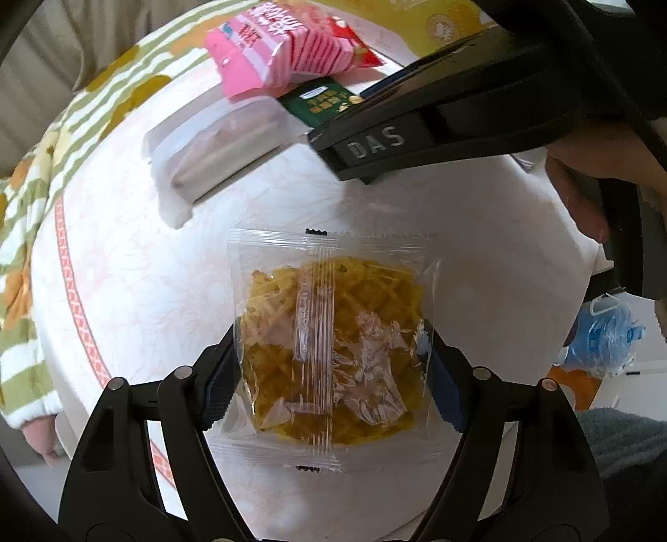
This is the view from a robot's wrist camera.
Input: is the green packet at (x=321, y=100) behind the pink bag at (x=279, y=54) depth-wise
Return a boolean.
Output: True
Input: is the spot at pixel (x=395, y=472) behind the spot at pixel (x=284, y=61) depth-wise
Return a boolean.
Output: False
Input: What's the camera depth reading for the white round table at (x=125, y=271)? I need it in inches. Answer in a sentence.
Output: By my estimate, the white round table at (x=125, y=271) is 5.1 inches from the camera.
